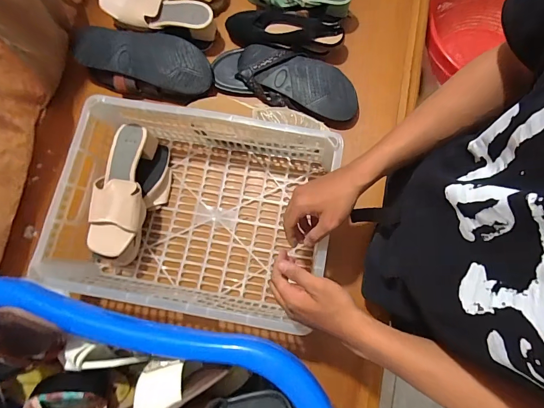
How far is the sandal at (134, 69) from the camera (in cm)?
72.4
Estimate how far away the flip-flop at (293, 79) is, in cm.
72.1
